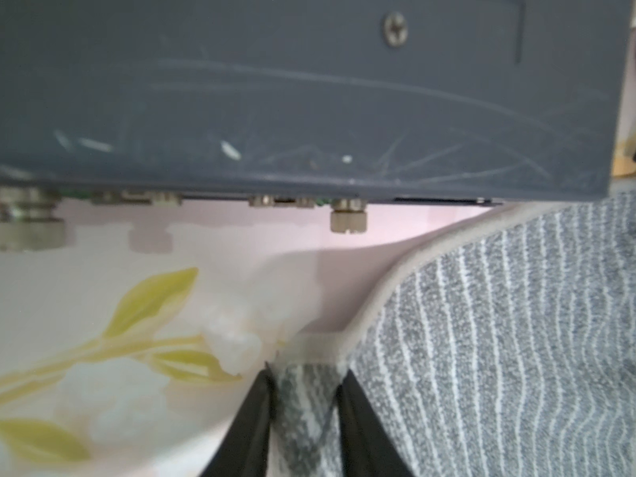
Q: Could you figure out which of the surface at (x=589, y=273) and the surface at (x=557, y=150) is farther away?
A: The surface at (x=589, y=273).
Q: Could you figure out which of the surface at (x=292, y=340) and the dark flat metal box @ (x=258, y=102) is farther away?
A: The surface at (x=292, y=340).
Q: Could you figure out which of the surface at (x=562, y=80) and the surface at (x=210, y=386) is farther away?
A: The surface at (x=210, y=386).
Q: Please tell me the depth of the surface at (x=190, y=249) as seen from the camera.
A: Maybe 7.9 centimeters.
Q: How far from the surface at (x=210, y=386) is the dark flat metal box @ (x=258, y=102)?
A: Close to 8.3 centimeters.
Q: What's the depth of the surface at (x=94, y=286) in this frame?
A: The depth is 7.1 centimeters.
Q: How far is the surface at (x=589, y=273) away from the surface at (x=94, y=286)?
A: Estimated: 21.6 centimeters.
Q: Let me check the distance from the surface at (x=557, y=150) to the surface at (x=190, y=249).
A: Roughly 10.1 centimeters in a straight line.
